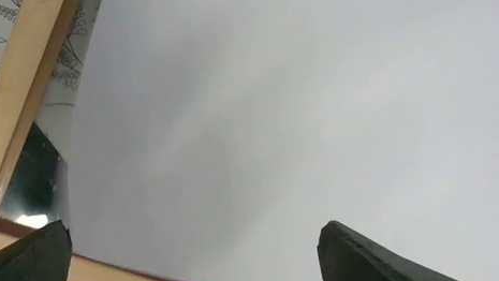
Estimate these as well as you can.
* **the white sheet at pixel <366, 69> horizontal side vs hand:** right
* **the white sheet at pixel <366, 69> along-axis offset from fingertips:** 5.1 inches
